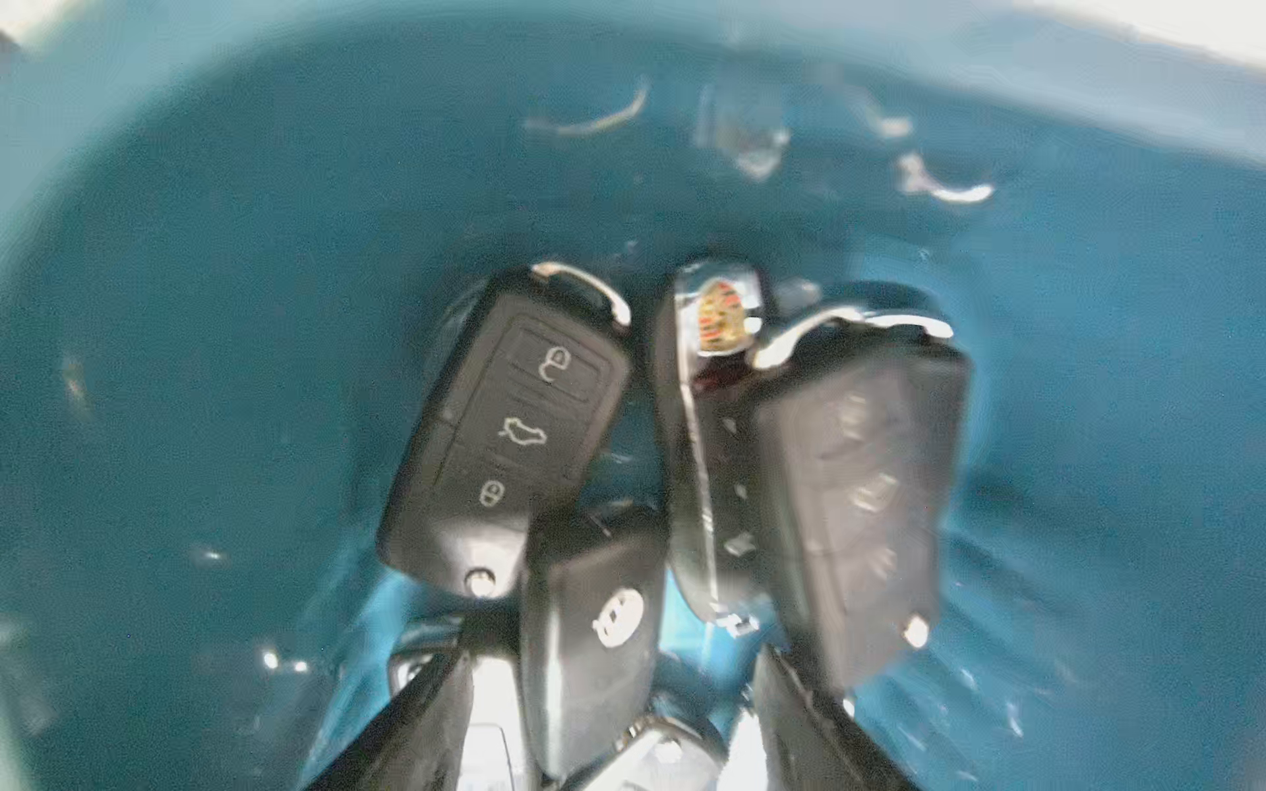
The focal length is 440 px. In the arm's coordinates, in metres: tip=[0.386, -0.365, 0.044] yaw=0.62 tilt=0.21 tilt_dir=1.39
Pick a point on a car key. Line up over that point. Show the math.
Car key: at (709, 320)
Where the gripper would land: (616, 665)
Offset right in the picture ~ 0.017 m
Offset up in the picture ~ 0.068 m
Picture right, in the arm's axes = (cos(yaw), sin(yaw)) = (cos(0.62), sin(0.62)) = (0.814, 0.581)
Picture up, in the arm's axes = (-sin(yaw), cos(yaw)) = (-0.581, 0.814)
Move = offset right * picture right + offset up * picture up = 0.017 * (0.814, 0.581) + 0.068 * (-0.581, 0.814) = (-0.026, 0.065) m
Target = tip + move = (0.386, -0.365) + (-0.026, 0.065) = (0.360, -0.300) m
Length of the move = sqrt((-0.026)**2 + 0.065**2) = 0.070 m
Lined up before the move (within 0.02 m)? 0.070 >= 0.02, so no
